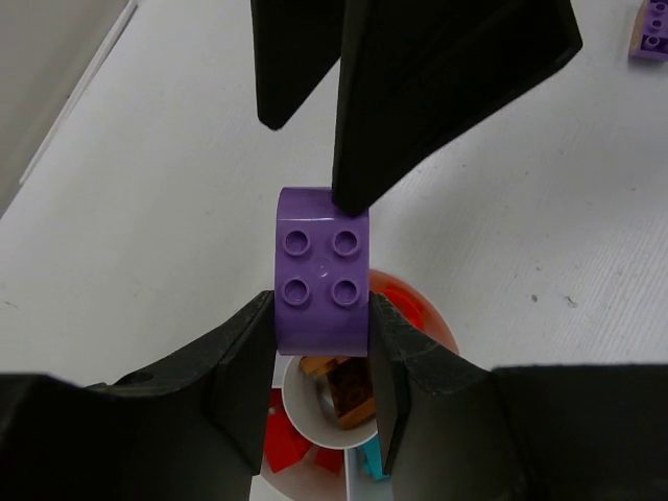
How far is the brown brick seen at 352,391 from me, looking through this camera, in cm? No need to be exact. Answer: 26cm
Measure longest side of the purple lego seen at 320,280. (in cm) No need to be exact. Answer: 6cm
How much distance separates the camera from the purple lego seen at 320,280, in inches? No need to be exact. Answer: 5in
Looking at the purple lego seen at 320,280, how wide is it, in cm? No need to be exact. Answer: 3cm
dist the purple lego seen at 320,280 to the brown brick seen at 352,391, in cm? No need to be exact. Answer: 15cm
